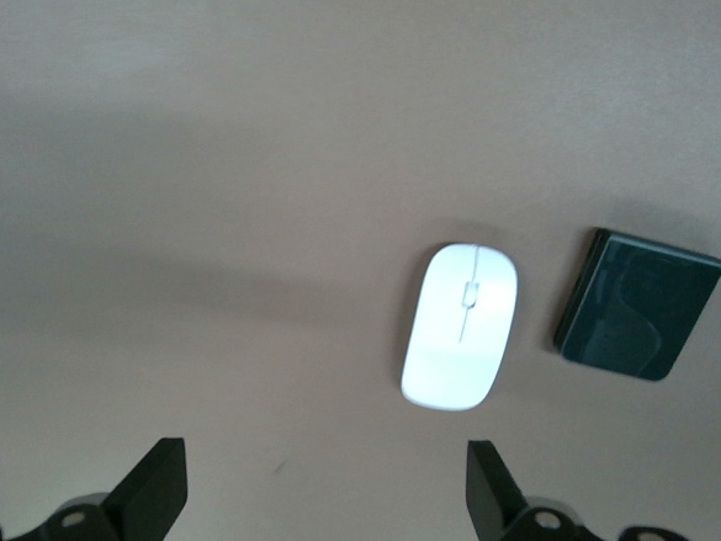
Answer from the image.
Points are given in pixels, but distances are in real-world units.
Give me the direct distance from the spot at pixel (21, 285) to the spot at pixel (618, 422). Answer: Measured in 3D, the distance from the spot at pixel (21, 285) to the spot at pixel (618, 422) is 41 centimetres.
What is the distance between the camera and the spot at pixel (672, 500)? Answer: The range from the camera to the spot at pixel (672, 500) is 34 centimetres.
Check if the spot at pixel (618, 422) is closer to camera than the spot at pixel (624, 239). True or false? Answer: false
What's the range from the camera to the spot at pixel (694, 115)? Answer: The distance between the camera and the spot at pixel (694, 115) comes out to 26 centimetres.
